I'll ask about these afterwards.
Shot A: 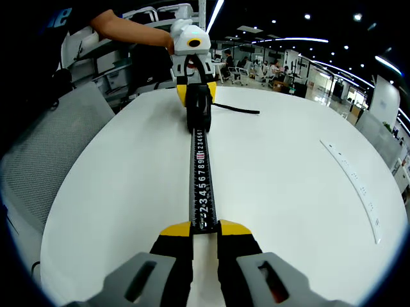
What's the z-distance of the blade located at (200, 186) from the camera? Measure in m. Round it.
0.15m
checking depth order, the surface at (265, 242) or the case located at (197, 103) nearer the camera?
the surface at (265, 242)
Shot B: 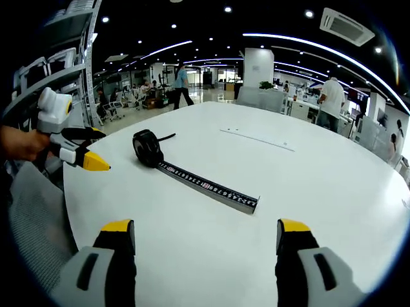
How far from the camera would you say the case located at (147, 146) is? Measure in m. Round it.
0.30m
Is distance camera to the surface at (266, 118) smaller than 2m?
yes
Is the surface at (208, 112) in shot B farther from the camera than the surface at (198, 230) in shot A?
yes
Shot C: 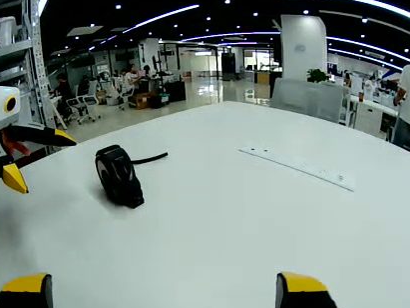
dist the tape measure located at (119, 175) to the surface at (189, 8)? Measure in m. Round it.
5.66m
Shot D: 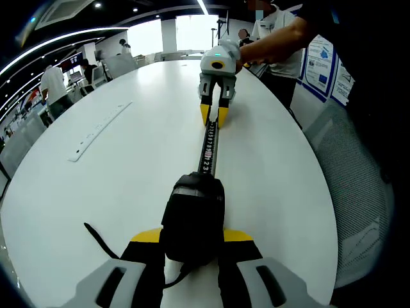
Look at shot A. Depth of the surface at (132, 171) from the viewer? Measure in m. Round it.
0.18m
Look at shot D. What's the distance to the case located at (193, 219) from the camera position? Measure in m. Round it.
0.08m
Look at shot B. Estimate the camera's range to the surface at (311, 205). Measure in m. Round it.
0.21m
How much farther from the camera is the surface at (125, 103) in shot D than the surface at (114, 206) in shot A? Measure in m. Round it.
0.28m
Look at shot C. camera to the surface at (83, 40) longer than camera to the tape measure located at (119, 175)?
yes
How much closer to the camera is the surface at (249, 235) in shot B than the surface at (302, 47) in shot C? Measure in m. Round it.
4.52m
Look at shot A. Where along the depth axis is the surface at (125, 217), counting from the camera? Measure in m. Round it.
0.13m
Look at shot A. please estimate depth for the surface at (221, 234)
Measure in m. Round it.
0.08m
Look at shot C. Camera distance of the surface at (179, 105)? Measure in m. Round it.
4.64m
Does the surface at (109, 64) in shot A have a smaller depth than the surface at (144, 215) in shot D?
no
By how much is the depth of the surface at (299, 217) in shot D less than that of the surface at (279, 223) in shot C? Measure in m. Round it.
0.13m
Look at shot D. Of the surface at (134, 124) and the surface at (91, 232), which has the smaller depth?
the surface at (91, 232)
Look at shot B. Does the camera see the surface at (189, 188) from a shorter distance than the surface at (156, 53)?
yes
